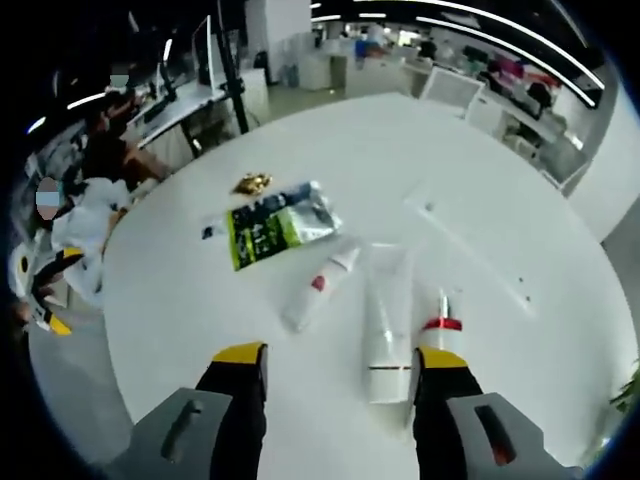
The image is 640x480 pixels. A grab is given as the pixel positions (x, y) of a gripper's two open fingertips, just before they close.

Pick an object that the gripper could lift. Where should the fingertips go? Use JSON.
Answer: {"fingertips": [[313, 270], [346, 297]]}

